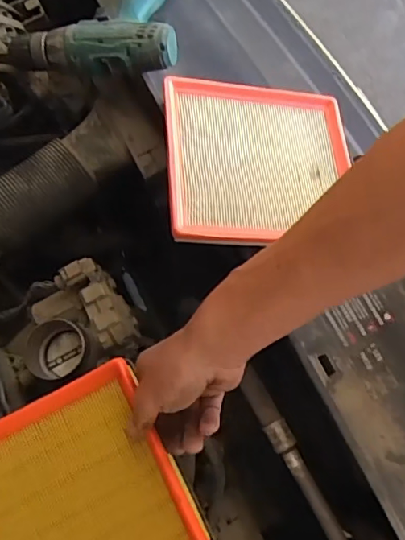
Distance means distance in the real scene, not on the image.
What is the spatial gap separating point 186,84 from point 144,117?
77 millimetres

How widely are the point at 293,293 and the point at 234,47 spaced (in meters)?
0.41

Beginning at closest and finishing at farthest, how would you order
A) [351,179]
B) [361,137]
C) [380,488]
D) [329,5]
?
[351,179] < [380,488] < [361,137] < [329,5]

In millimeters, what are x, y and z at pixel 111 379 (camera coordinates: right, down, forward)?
(-86, 104, 511)

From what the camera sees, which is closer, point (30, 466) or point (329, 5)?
point (30, 466)

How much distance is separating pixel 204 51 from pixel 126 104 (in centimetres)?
11.6

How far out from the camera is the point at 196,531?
0.47 metres

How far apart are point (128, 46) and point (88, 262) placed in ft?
0.77

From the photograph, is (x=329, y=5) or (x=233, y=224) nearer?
(x=233, y=224)

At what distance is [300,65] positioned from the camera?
0.67 meters

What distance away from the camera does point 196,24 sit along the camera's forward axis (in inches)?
26.11

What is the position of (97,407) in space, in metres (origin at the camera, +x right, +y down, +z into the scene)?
(-0.101, 0.134, 0.522)

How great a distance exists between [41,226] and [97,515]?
1.065 ft

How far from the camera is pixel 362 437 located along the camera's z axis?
517 mm

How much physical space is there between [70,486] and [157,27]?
0.47 metres

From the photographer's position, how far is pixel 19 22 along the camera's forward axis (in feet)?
2.20

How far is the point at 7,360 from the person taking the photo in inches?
23.86

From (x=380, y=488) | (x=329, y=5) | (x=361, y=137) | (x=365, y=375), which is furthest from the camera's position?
(x=329, y=5)

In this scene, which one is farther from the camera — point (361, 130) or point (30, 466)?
point (361, 130)

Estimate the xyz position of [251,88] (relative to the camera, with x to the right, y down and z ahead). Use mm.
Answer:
(56, -204, 586)

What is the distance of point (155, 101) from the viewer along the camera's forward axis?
606mm

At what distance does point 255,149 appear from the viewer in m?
0.57

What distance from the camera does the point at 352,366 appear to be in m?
0.54
